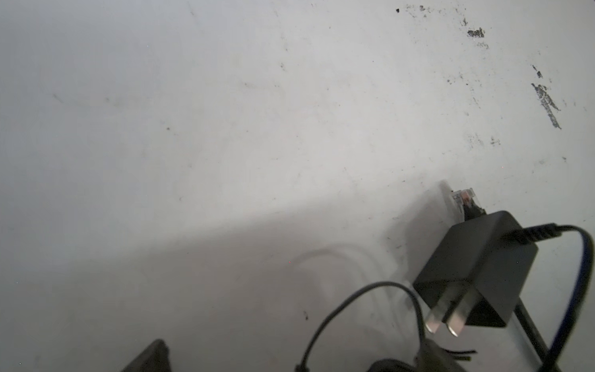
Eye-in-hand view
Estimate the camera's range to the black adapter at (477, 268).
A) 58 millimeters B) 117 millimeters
B) 117 millimeters
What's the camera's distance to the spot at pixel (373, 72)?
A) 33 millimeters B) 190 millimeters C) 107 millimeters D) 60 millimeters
B) 190 millimeters
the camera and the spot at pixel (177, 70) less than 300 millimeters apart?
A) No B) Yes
B) Yes
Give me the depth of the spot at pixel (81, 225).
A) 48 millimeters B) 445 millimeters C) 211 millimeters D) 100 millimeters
D) 100 millimeters
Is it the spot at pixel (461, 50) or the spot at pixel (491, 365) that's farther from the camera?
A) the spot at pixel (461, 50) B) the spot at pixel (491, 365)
A) the spot at pixel (461, 50)
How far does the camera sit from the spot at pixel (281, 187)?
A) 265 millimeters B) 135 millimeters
B) 135 millimeters
